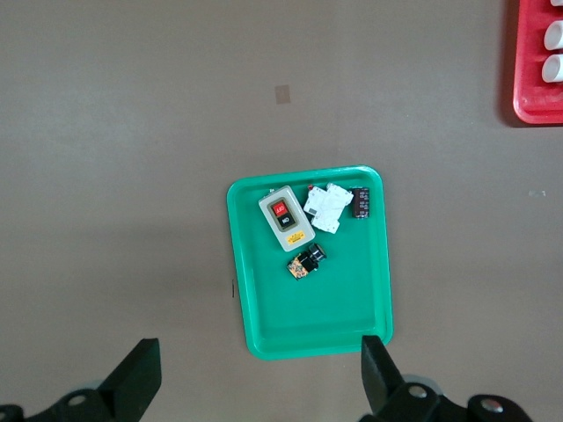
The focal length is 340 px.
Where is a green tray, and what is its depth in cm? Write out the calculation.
Pixel: (315, 316)
Endpoints: (302, 172), (321, 354)
Size in pixels = √((321 - 302)² + (354 - 172)²) = 183 px
Real size ≈ 33.0 cm
Depth = focal length · real size / size in pixels = 340 · 33.0 / 183 = 61.3 cm
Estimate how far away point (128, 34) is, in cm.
55.6
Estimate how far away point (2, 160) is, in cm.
59.4
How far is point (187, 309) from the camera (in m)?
0.629
